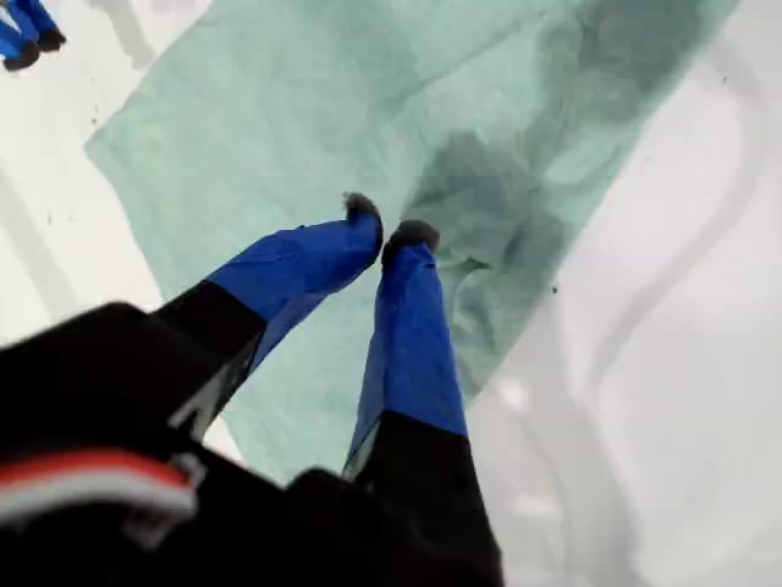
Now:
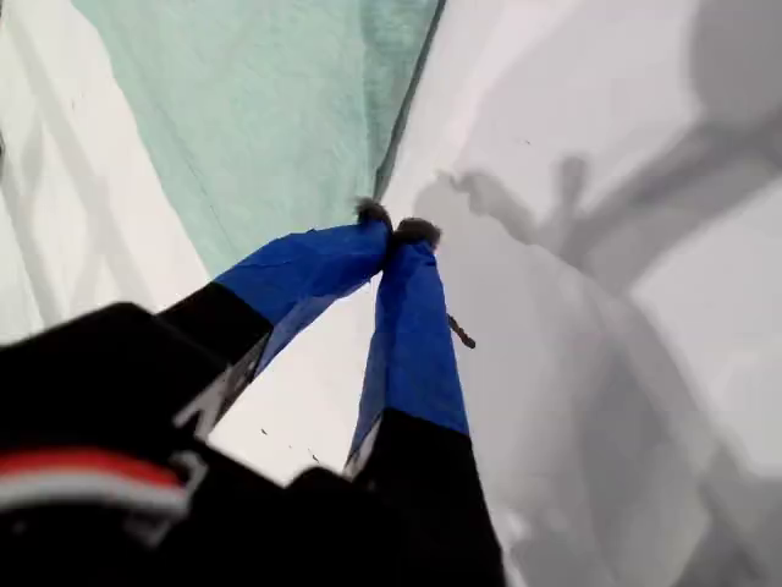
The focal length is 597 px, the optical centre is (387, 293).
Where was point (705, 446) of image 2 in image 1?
out of view
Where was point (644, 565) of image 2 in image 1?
out of view
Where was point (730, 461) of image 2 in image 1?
out of view
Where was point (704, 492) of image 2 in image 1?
out of view
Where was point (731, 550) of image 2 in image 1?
out of view
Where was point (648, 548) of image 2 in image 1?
out of view
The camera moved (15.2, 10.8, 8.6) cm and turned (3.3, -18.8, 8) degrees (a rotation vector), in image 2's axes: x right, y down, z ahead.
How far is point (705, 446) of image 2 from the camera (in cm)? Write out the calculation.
Same point in image 1: out of view, so can't triangulate
Depth by eye ≈ 14.5 cm
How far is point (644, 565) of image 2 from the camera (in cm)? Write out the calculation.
Same point in image 1: out of view, so can't triangulate
Depth by eye ≈ 16.0 cm
